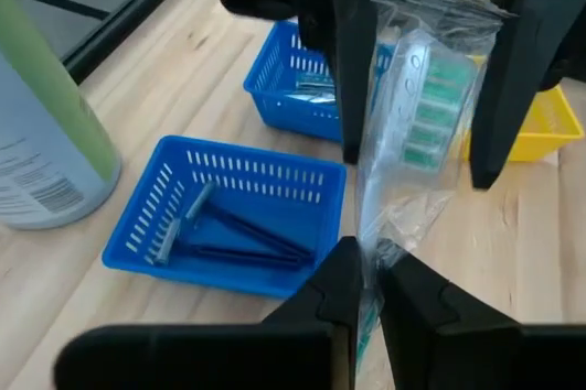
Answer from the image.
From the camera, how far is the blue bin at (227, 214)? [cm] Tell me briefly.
Maybe 31.2 centimetres.

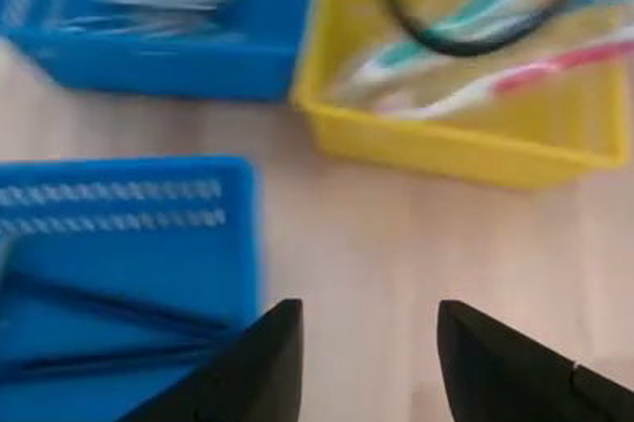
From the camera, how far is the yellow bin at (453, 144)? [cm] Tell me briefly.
Maybe 24.7 centimetres.

